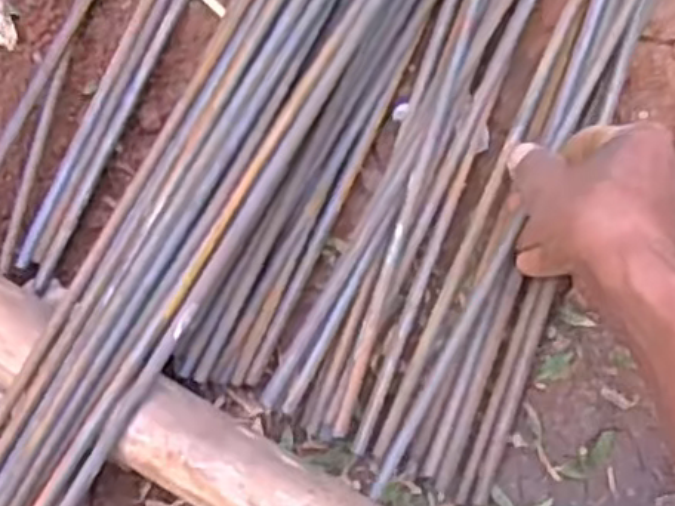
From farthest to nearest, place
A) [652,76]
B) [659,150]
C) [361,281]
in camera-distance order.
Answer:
1. [652,76]
2. [361,281]
3. [659,150]

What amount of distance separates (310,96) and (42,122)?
161 millimetres

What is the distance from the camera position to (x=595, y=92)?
530mm

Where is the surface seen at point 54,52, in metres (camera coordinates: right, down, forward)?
(-0.169, -0.119, 0.550)

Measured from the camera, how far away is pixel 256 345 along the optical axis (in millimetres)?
518

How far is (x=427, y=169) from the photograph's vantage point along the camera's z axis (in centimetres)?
51.2

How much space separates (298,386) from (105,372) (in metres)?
0.10

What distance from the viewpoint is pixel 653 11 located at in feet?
1.84

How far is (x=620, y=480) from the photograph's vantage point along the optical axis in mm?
511

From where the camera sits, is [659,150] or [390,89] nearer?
[659,150]

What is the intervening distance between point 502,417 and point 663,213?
14.5 cm

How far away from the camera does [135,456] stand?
460 millimetres

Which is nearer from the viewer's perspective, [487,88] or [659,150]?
[659,150]

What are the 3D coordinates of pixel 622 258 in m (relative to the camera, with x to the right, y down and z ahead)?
(0.119, 0.003, 0.407)

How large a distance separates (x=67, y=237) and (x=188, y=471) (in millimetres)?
160

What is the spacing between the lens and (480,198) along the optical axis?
1.709ft

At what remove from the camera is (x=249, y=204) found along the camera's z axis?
1.695ft

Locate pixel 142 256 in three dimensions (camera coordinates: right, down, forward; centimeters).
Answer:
(-9.7, 0.2, 45.9)

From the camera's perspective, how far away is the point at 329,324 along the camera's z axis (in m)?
0.50

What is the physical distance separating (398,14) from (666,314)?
238 millimetres

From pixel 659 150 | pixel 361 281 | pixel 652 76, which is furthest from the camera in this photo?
pixel 652 76

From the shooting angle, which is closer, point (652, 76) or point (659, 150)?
point (659, 150)

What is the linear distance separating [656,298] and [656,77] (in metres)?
0.21
